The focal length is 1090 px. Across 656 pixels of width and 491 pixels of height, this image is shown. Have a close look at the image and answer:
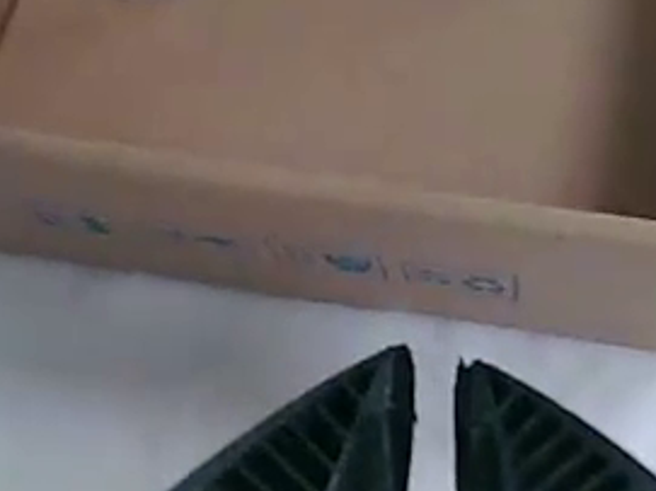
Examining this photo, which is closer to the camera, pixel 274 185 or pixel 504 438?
pixel 504 438

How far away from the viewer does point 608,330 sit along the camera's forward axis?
201 mm

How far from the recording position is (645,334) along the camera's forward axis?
0.648 ft

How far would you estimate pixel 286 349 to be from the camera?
218 mm

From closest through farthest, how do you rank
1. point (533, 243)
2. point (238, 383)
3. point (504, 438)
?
point (504, 438) < point (533, 243) < point (238, 383)

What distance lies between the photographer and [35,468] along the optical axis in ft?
0.701

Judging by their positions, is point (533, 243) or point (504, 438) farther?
point (533, 243)

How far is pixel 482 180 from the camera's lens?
23.0 cm

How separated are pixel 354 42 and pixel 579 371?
9.1 cm

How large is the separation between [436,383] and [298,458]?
0.096 m

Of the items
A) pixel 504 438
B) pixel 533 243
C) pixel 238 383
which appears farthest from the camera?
pixel 238 383

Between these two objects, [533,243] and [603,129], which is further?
[603,129]

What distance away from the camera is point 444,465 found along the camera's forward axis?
0.670 ft

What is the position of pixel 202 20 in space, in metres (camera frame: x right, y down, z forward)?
(-0.028, -0.051, 0.255)

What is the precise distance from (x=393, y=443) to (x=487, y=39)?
136 mm

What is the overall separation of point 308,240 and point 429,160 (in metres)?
0.055

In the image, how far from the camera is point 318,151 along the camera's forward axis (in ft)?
0.781

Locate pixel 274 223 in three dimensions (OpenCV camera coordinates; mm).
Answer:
(-9, -4, 184)

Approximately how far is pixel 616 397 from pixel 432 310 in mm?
39

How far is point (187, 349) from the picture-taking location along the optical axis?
22.0cm

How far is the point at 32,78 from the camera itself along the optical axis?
25.5 cm

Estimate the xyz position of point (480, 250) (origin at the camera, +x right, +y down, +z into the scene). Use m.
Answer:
(0.025, 0.001, 0.175)

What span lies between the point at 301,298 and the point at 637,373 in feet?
0.225
